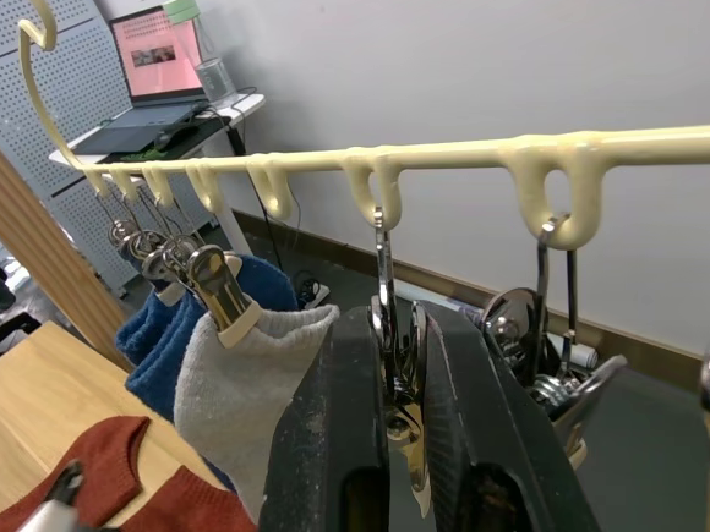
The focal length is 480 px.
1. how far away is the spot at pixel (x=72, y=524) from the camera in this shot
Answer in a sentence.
I'd say 21.1 centimetres.
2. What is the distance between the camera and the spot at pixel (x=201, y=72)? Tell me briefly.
Depth: 106.6 centimetres.
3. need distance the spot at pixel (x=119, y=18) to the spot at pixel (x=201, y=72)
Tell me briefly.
About 33.8 centimetres, straight-line.
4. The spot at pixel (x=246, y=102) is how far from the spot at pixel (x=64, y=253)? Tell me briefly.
Roughly 71.9 centimetres.
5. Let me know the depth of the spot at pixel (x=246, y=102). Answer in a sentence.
Its depth is about 108.7 centimetres.
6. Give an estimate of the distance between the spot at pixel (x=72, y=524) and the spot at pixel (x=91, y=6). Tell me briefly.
Somewhere around 157.5 centimetres.
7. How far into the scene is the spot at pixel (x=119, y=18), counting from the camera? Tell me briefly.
119.0 centimetres or so.
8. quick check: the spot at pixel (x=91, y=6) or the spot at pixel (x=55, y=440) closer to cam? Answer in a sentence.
The closer one is the spot at pixel (x=55, y=440).
